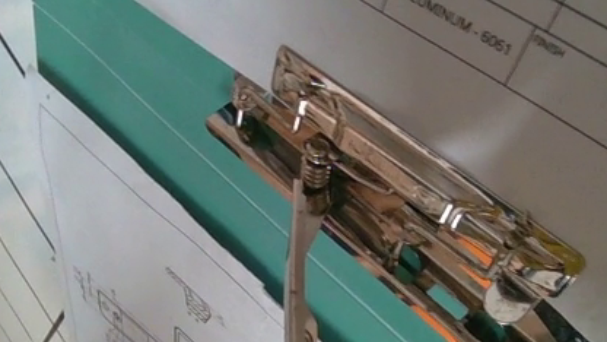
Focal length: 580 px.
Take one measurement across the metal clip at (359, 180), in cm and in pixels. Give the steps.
True size ~ 8.7 cm
Edges: (234, 85), (536, 314)
Size in pixels = sqrt((536 - 234)**2 + (314 - 85)**2) = 379 px
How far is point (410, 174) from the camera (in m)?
0.116
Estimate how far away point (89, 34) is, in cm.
18.2
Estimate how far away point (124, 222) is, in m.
0.224
